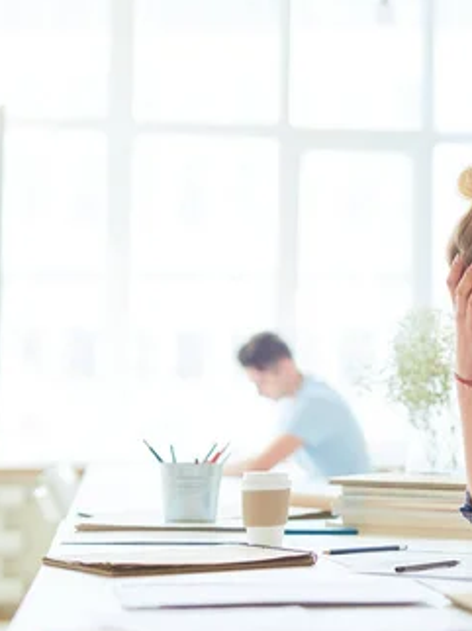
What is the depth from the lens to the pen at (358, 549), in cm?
187.2
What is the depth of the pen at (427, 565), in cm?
167.6
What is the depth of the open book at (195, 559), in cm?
163.1
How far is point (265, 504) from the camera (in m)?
1.936
